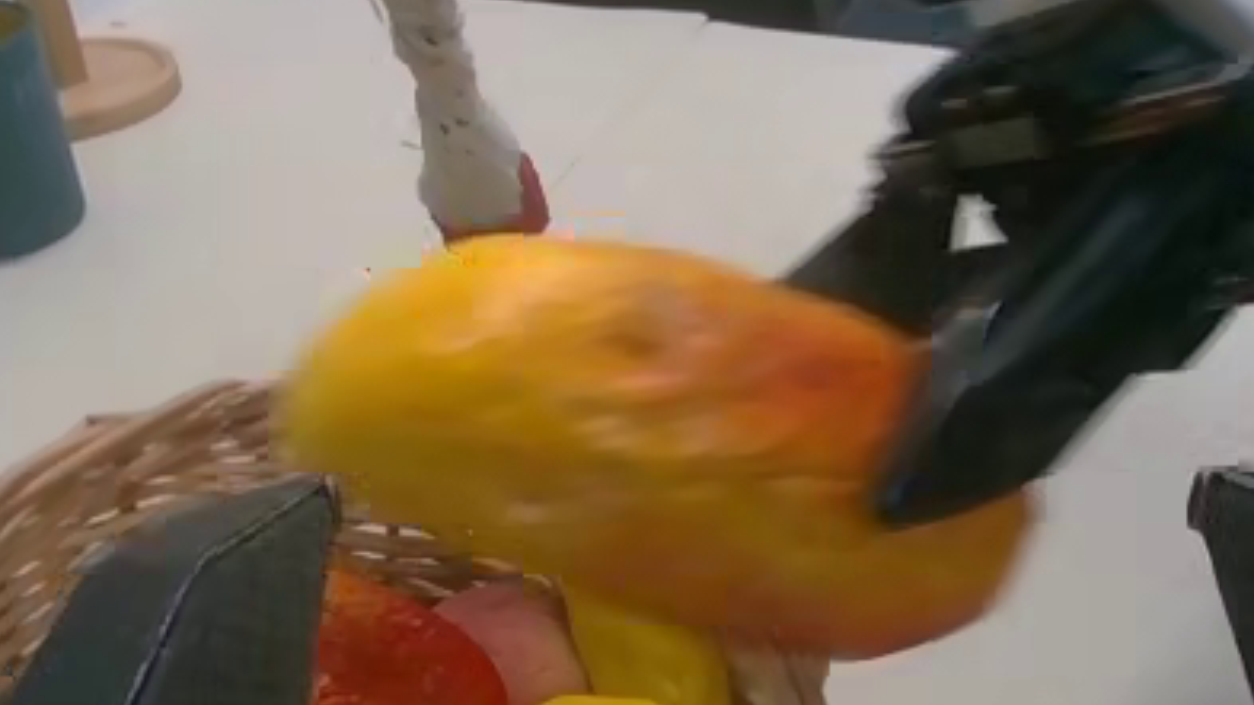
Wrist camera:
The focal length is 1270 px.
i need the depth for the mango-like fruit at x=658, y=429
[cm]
In this image, the depth of the mango-like fruit at x=658, y=429 is roughly 15.3 cm.
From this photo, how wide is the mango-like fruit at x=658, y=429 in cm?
The real width of the mango-like fruit at x=658, y=429 is roughly 4.5 cm.
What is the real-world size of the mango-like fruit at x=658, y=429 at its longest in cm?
Measured along its longest side, the mango-like fruit at x=658, y=429 is about 10.0 cm.
